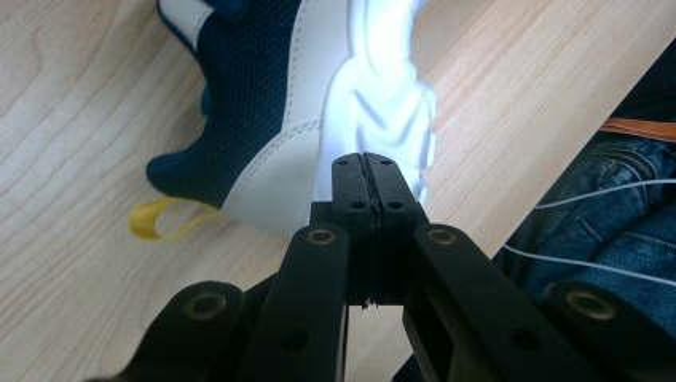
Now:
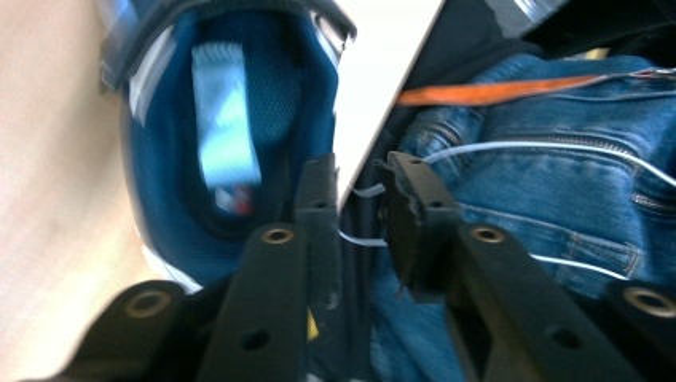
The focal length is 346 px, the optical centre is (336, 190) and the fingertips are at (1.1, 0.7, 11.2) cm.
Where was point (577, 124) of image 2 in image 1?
out of view
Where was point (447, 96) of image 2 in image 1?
[642, 128]
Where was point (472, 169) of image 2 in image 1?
[658, 205]
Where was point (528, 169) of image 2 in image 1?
out of view
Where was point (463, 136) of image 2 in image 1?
[658, 172]
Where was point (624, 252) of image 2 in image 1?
out of view
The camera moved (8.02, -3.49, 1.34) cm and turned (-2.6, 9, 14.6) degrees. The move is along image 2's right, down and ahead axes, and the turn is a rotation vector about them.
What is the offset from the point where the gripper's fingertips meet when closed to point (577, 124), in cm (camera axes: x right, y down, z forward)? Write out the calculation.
Same point in image 1: out of view, so can't triangulate
Estimated depth ~ 22.9 cm
Right of the camera ~ 16.2 cm
Down from the camera ~ -4.4 cm
From the fingertips = (right, down, depth) - fingertips = (16.2, -4.4, 22.9) - (1.1, 0.7, 11.2) = (15.1, -5.1, 11.7) cm
Is that point where the fingertips would close? no
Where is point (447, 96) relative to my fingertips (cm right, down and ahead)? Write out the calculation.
Same point in image 1: (642, 128)
Lens distortion: small
Corrected for the turn = (642, 128) rotated by (2.6, -9, -14.6) degrees = (536, 58)
Shift in x = 536 - 447 = 89 px
Pixels from centre = 536 - 336 = 200 px
Depth = (focal length * move right - pixels from centre * move ahead) / shift = (346 * 8.02 - 200 * 1.34) / 89 = (2774.92 - 268) / 89 = 2506.92 / 89 = 28.2 cm
Right of the camera = (x - centre x) * depth / focal length = (447 - 336) * 28.2 / 346 = 9.0 cm
Down from the camera = (y - centre y) * depth / focal length = (96 - 190) * 28.2 / 346 = -7.7 cm
From the fingertips = (right, down, depth) - fingertips = (9.0, -7.7, 28.2) - (1.1, 0.7, 11.2) = (7.9, -8.4, 17.0) cm
Is that point where the fingertips would close? no
